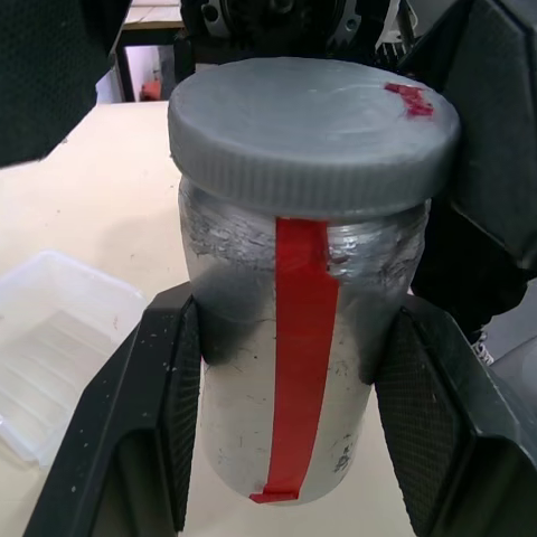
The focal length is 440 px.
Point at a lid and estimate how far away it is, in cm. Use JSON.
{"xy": [292, 137], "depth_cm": 6.1}
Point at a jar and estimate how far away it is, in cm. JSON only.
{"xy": [312, 161], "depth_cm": 5.7}
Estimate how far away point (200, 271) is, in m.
0.076
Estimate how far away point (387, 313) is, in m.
0.075
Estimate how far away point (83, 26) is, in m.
0.067
